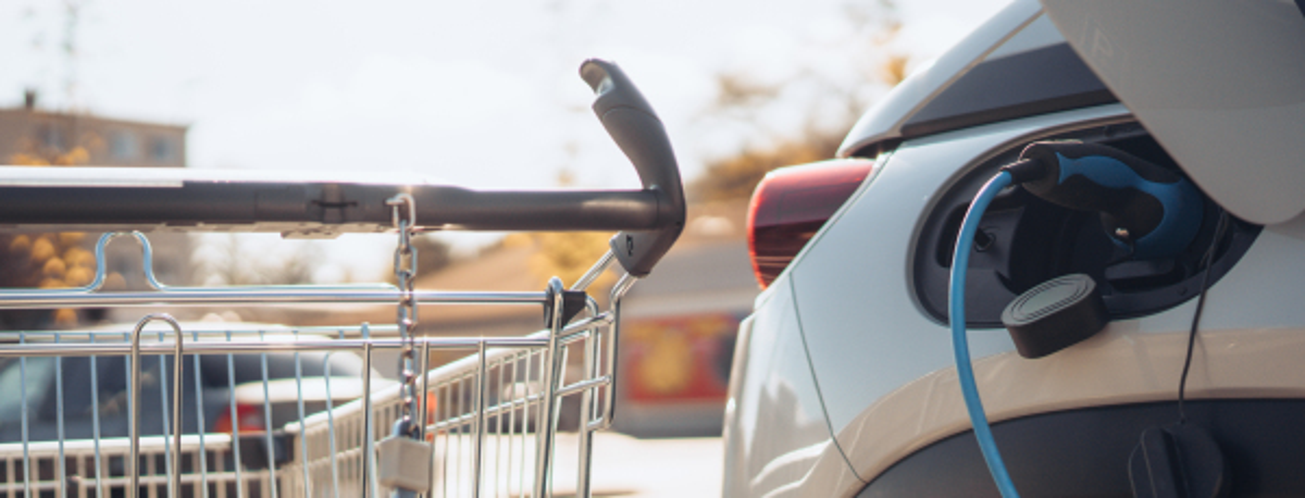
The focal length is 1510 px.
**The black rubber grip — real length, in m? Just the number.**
0.18

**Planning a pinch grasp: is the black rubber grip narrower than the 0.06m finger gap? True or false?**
True.

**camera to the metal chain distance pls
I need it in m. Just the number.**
1.31

